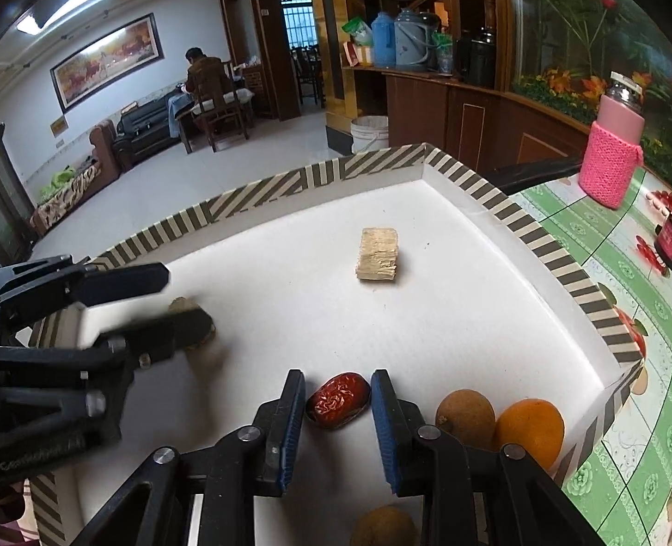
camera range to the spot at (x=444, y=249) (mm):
182
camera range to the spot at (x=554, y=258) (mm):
137
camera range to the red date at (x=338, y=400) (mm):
108
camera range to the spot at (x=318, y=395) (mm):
111
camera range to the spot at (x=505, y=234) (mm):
171
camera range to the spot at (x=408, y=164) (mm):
221
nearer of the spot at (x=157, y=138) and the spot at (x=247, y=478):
spot at (x=247, y=478)
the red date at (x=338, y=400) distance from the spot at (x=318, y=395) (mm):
9
